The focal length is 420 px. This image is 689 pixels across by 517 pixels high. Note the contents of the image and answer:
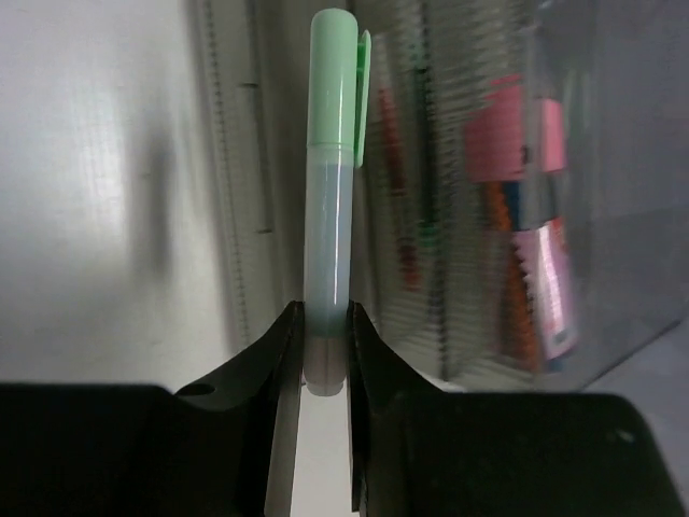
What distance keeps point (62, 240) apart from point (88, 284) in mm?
24

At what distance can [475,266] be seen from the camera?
0.18 metres

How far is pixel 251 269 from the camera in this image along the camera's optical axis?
0.26 meters

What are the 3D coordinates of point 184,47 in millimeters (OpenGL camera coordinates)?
(-87, 117, -226)

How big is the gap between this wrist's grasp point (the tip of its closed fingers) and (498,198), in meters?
0.09

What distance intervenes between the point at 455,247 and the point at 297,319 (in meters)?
0.09

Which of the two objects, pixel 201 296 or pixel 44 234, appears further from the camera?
pixel 201 296

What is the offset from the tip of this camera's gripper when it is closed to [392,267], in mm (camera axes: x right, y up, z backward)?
(32, 15, -82)

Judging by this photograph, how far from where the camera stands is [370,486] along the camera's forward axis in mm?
56

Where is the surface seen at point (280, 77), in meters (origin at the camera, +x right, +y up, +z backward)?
(-0.040, 0.116, -0.259)

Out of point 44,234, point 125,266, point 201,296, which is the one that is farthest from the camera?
point 201,296

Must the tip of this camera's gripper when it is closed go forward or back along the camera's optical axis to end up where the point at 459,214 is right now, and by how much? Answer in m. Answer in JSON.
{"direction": "forward", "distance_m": 0.037}

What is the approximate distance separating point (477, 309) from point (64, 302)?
197mm

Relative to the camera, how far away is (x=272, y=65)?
0.26m

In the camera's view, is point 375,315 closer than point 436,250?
No

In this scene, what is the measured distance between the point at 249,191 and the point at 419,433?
0.24 meters

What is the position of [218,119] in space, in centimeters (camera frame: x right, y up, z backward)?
(-7.3, 8.4, -24.1)

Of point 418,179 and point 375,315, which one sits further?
point 375,315

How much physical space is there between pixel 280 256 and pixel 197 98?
0.10 meters

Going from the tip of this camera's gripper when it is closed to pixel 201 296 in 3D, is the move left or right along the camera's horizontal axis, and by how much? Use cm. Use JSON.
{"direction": "left", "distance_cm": 7.7}

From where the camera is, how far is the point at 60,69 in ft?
0.64

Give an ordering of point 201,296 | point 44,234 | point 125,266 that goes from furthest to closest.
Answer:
point 201,296 → point 125,266 → point 44,234

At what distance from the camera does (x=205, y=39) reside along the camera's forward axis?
0.23 m

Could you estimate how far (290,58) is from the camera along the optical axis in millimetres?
259

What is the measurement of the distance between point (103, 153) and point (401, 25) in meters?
0.16

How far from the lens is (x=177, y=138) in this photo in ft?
0.75

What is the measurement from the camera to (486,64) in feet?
0.53
